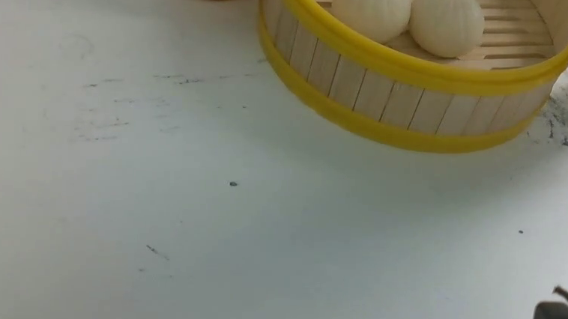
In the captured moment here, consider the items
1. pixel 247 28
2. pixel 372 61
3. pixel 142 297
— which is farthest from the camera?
pixel 247 28

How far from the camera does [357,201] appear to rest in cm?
40.0

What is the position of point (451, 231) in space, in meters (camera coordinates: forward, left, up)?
(0.399, -0.101, -0.043)

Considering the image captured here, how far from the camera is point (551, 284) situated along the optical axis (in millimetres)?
388

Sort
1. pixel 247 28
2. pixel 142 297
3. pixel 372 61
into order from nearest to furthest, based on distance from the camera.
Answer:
pixel 142 297 < pixel 372 61 < pixel 247 28

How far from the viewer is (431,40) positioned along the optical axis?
439 millimetres

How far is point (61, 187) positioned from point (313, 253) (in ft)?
0.451

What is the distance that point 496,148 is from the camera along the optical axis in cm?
45.7

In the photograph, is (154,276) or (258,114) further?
(258,114)

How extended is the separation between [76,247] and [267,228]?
0.098 metres

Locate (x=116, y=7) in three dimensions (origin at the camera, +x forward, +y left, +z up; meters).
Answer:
(0.474, 0.112, 0.103)

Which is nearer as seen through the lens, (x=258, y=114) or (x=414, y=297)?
(x=414, y=297)

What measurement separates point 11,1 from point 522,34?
0.343 m

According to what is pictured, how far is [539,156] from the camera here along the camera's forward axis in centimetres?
46.2

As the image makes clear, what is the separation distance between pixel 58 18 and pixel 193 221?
17.9 cm

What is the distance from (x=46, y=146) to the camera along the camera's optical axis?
1.262 feet

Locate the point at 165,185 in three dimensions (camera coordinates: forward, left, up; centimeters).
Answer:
(38.2, 6.5, -1.4)

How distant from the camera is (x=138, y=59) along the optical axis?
44.5 cm

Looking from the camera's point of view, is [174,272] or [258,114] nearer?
[174,272]

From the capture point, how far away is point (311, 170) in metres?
0.411

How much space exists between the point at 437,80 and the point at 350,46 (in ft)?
0.176

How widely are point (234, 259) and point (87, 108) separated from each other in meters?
0.131

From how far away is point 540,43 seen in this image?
0.466 m
